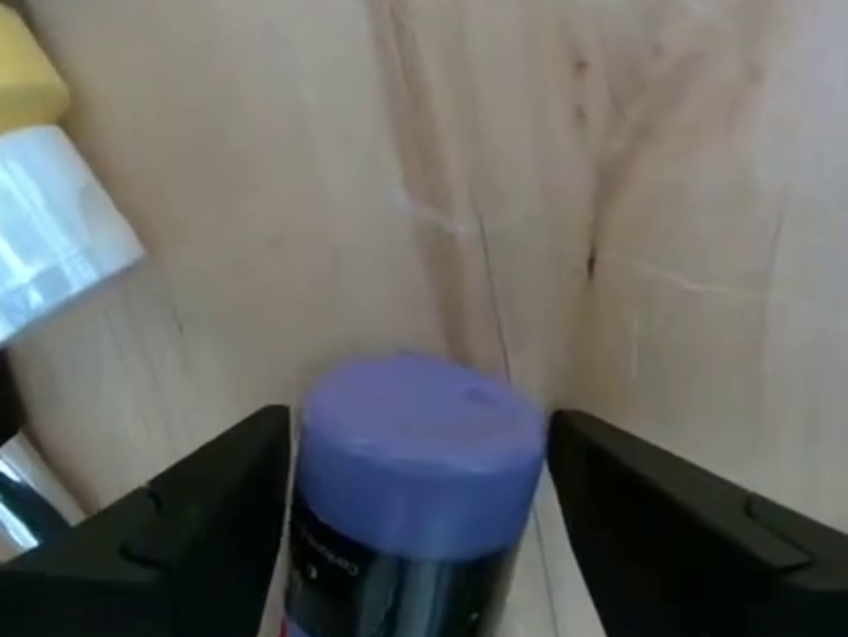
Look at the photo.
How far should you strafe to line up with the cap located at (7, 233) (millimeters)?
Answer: left by 54
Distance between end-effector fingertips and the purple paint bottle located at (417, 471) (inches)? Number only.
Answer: 1.1
